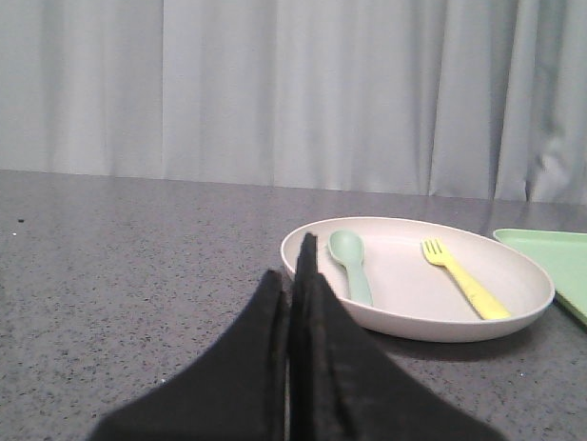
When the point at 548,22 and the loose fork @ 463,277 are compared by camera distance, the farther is the point at 548,22.
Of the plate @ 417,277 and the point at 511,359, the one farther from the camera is the plate @ 417,277.
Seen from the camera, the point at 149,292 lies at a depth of 15.4 inches.
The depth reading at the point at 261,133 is 29.8 inches.
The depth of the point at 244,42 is 28.1 inches.
